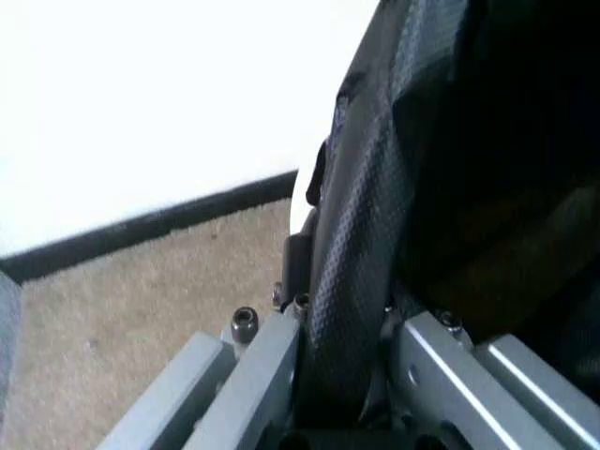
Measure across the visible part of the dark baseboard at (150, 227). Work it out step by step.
Real size ≈ 4.0 cm
Edge pixels: (146, 215), (153, 237)
Size in the image = √((153 − 146)² + (237 − 215)²) = 23 px
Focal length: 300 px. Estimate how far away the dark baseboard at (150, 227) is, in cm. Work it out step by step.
Depth = focal length × real size ÷ size in the image = 300 × 4.0 ÷ 23 = 52.2 cm
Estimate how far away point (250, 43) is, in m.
0.411
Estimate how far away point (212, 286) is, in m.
0.553
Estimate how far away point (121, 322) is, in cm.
51.8
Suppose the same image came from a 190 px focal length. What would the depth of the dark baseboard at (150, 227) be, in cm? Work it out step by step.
Depth = focal length × real size ÷ size in the image = 190 × 4.0 ÷ 23 = 33.0 cm
